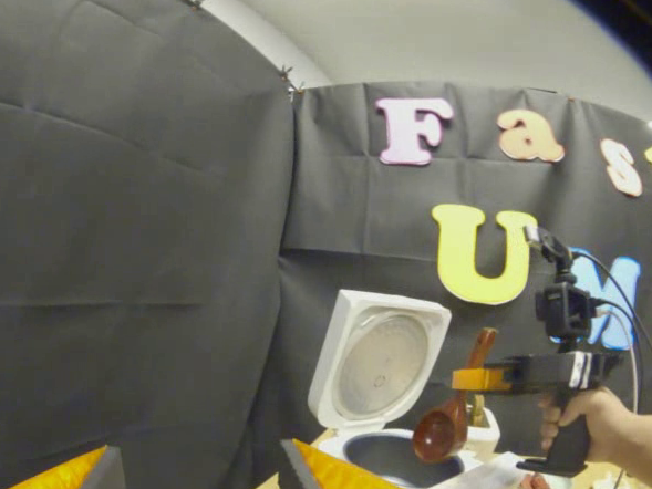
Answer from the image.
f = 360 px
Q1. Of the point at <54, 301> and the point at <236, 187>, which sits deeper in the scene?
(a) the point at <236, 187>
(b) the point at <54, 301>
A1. a

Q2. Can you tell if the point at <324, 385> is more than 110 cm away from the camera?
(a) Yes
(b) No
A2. b

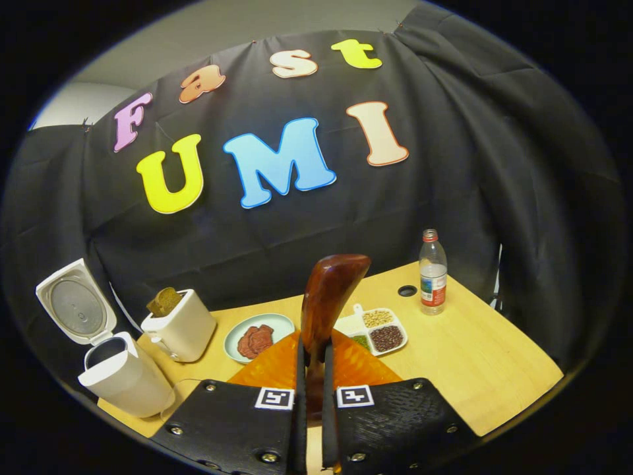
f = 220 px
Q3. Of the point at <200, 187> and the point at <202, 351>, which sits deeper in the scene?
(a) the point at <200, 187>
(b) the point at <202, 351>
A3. a

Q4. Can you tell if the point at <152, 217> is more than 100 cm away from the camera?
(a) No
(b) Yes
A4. a

